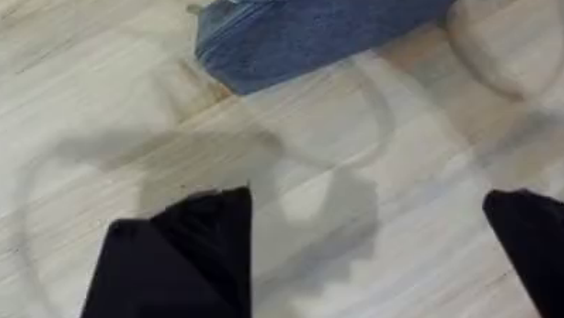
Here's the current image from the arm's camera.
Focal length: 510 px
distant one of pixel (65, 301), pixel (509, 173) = Pixel (509, 173).
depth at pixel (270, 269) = 0.414 metres.
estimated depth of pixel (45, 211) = 0.380 metres.
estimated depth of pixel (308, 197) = 0.424 metres.
